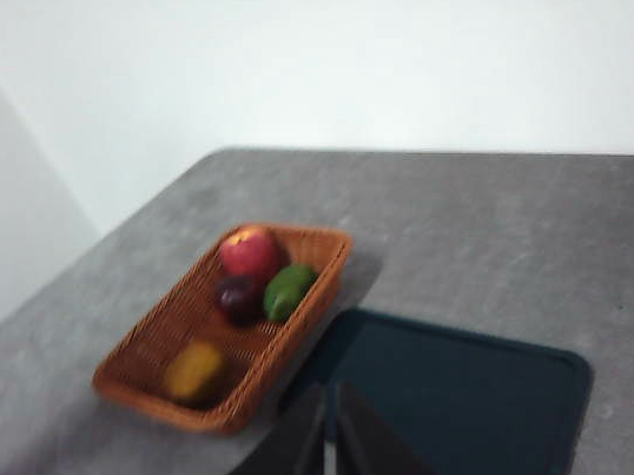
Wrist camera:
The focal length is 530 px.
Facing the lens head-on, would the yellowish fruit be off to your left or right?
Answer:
right
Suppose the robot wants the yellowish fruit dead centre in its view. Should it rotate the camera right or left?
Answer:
left
